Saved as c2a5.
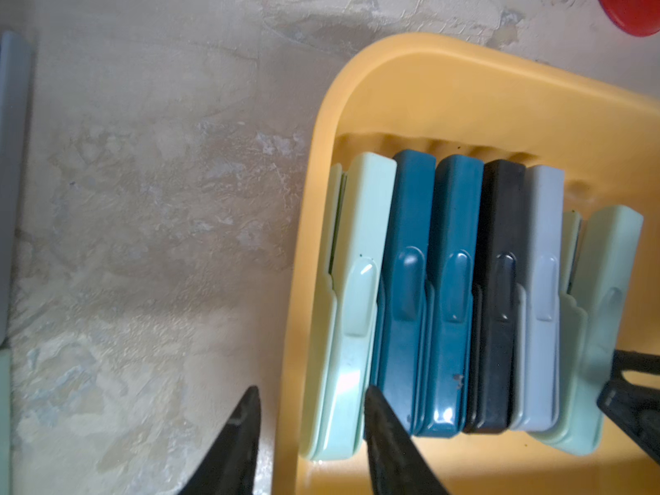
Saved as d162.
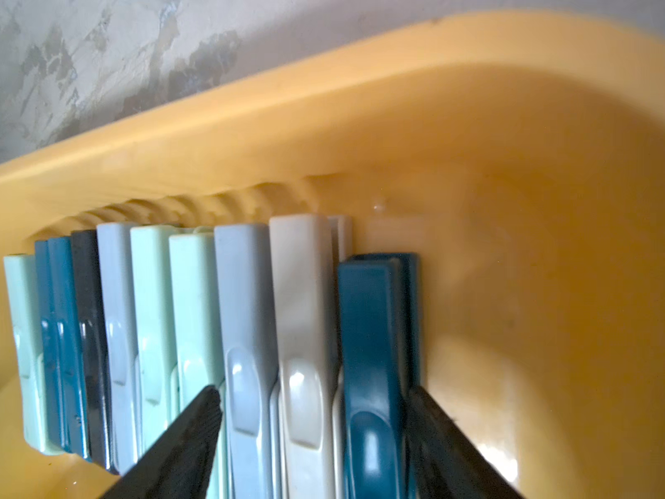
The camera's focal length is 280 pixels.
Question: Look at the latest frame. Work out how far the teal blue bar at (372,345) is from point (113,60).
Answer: 10.0 in

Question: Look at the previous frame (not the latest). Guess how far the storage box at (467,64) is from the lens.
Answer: 4.3 in

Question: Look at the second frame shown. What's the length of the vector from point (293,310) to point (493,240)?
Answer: 3.0 in

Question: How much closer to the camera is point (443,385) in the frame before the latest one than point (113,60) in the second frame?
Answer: 2.0 in

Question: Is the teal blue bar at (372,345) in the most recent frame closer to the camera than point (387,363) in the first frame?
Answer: Yes

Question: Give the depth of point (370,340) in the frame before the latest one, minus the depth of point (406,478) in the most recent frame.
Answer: 1.6 in

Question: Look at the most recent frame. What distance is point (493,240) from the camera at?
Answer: 4.1 in

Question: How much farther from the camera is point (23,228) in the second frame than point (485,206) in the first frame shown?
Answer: 1.0 in

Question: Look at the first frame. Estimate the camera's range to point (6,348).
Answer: 4.9 in

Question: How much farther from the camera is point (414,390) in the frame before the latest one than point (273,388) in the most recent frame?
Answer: 1.3 in

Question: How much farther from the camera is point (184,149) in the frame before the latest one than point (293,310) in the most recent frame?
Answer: 2.1 in

